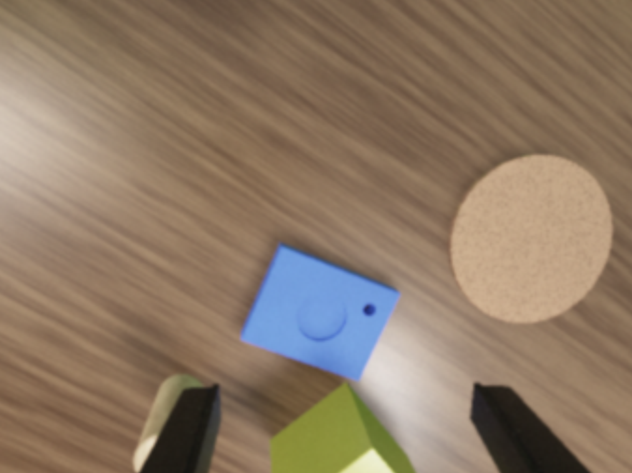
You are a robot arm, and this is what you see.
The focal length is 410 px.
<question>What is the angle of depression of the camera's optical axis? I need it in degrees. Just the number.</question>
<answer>75</answer>
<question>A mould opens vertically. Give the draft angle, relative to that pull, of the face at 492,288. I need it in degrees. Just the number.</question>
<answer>90</answer>
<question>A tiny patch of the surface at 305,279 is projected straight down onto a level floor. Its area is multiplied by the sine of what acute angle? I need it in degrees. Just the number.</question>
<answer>90</answer>
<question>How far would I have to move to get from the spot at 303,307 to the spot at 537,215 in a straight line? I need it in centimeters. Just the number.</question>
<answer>14</answer>
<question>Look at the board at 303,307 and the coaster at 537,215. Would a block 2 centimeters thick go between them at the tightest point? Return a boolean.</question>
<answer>True</answer>
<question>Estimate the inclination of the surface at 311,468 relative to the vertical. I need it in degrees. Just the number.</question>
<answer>0</answer>
